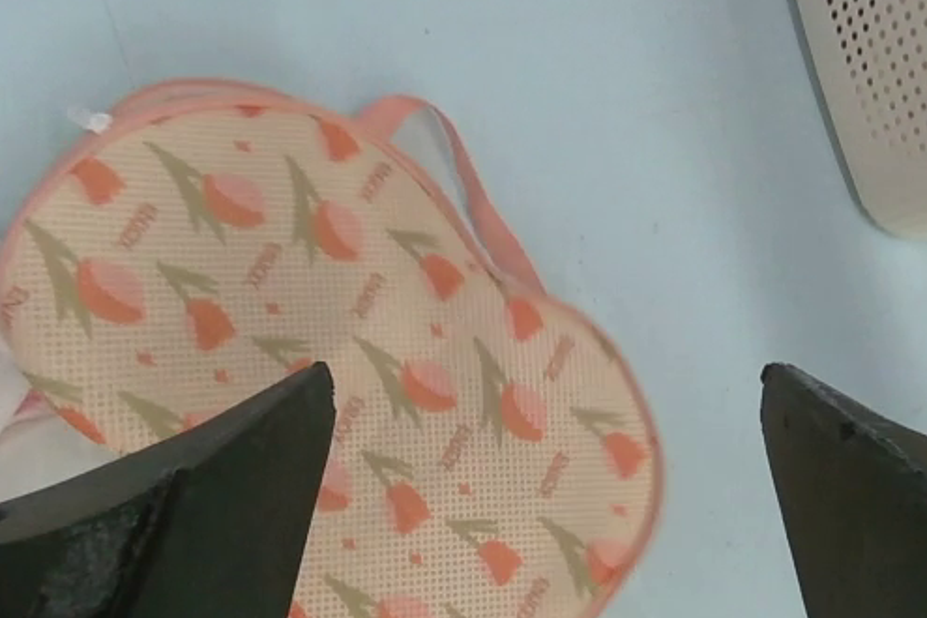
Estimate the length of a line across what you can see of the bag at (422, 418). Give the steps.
Actual span: about 30.3 cm
Edges: (105, 132), (614, 590)
Apparent span = sqrt((614 - 105)^2 + (590 - 132)^2) = 685 px
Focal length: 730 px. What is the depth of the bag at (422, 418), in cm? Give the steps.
Depth = focal length * actual span / apparent span = 730 * 30.3 / 685 = 32.3 cm
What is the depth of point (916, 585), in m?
0.09
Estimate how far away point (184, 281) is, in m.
0.31
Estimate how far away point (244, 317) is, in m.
0.32
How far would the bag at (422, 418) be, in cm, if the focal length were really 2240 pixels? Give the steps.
Depth = focal length * actual span / apparent span = 2240 * 30.3 / 685 = 99.1 cm
